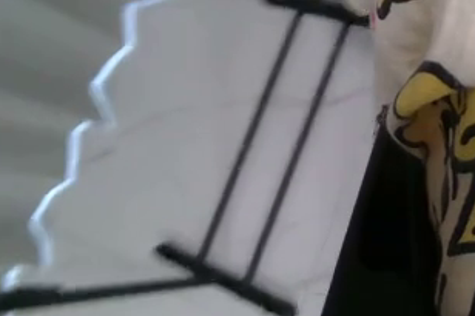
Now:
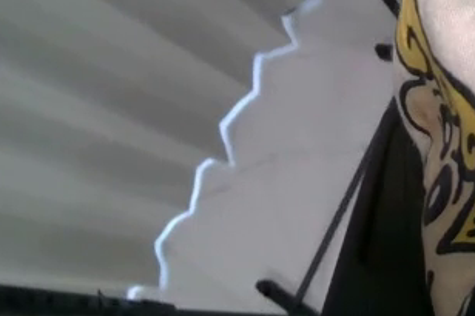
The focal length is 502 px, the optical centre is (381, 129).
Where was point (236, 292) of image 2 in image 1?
[133, 259]
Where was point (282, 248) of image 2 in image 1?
[178, 208]
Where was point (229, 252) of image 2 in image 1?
[119, 219]
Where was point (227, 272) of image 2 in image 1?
[120, 240]
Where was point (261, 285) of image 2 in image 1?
[161, 248]
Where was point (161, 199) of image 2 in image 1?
[34, 171]
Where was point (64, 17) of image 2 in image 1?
out of view
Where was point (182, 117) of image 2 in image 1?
[46, 79]
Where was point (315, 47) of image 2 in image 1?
out of view
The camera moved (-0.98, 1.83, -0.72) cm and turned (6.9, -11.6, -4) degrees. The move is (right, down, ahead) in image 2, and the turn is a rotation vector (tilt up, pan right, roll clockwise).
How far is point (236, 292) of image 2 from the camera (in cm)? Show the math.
In image 1: (133, 259)
Lens distortion: small
With the camera's turn undone = (133, 259) rotated by (-6.9, 11.6, 4) degrees = (233, 299)
Shift in y = 299 - 292 = 7 px, too small to triangulate
Depth ≈ 137.0 cm
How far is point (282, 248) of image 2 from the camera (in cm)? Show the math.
In image 1: (178, 208)
Lens distortion: small
With the camera's turn undone = (178, 208) rotated by (-6.9, 11.6, 4) degrees = (279, 254)
Shift in y = 254 - 248 = 6 px, too small to triangulate
Depth ≈ 135.2 cm
